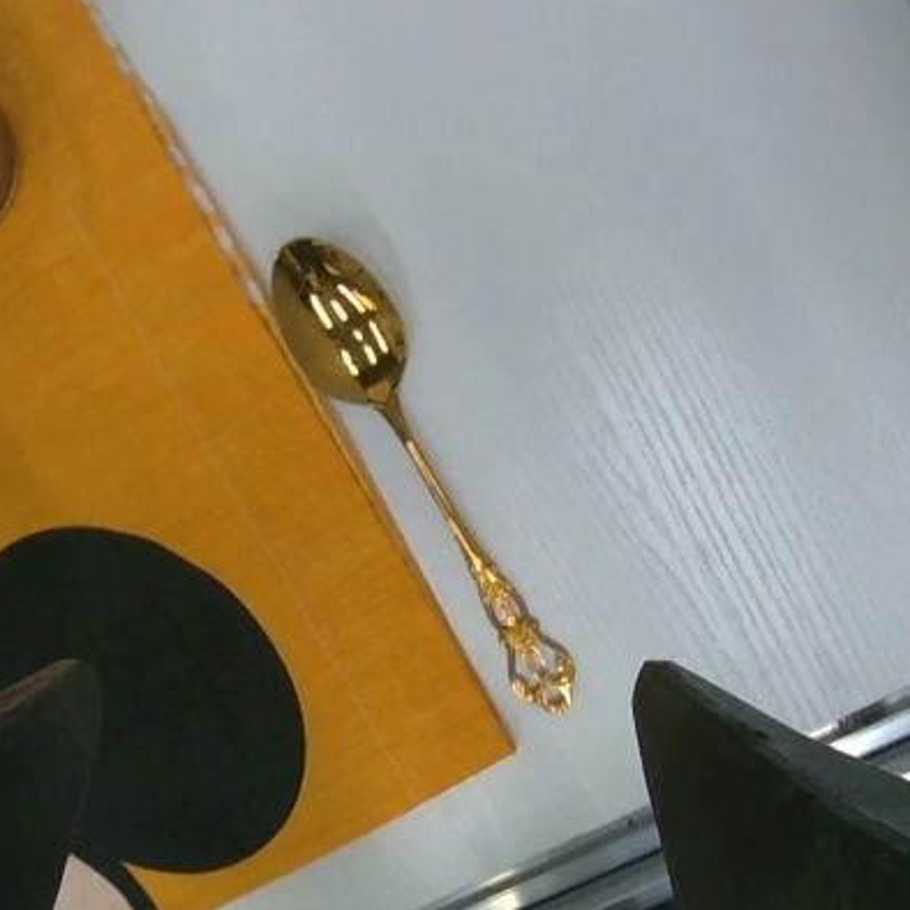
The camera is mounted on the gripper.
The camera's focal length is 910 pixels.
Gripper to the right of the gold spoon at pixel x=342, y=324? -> yes
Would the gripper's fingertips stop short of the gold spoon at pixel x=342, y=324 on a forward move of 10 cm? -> yes
